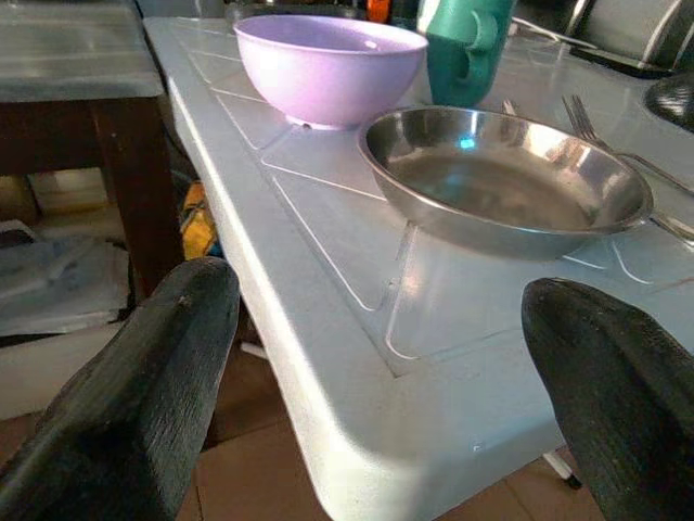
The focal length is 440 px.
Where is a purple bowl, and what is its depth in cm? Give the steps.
Pixel: (331, 73)
Edge pixels: (245, 66), (412, 79)
Apparent size = sqrt((412 - 245)**2 + (79 - 66)**2) = 168 px
Real size ~ 11.6 cm
Distance from the camera = focal length * real size / apparent size = 440 * 11.6 / 168 = 30.4 cm
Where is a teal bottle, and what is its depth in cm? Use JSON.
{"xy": [466, 32], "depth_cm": 35.2}
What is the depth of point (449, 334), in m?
0.173
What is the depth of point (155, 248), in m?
0.521
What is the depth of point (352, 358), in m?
0.158
